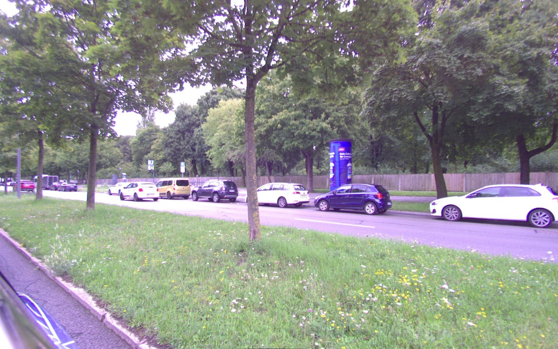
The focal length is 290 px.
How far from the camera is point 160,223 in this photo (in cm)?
875

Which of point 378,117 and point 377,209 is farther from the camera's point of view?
point 378,117

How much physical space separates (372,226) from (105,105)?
10.2m

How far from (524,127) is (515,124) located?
3.32m

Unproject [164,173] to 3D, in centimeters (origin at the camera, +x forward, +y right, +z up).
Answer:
(5926, -2245, 9)

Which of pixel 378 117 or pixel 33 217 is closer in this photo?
pixel 33 217

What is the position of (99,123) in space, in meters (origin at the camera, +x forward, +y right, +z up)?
(9.55, -5.78, 1.60)

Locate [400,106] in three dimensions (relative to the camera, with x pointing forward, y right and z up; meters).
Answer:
(12.65, 5.49, 2.86)

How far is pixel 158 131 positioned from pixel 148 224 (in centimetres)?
7695

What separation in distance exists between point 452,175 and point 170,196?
2754 cm

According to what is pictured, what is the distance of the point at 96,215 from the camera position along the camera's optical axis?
975 centimetres

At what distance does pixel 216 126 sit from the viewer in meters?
43.3

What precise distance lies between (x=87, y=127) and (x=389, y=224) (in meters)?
10.9

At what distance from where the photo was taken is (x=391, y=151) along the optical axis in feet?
141

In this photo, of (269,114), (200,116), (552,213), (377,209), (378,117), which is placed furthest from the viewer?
(200,116)

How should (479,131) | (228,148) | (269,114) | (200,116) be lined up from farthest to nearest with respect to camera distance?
1. (200,116)
2. (228,148)
3. (269,114)
4. (479,131)

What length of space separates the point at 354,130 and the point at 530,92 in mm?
13539

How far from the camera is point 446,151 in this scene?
68.7 feet

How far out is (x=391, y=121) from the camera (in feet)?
49.5

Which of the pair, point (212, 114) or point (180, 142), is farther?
point (180, 142)

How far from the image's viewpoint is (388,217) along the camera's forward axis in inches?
492

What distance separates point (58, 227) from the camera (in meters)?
7.59

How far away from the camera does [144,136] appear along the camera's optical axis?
78302 millimetres
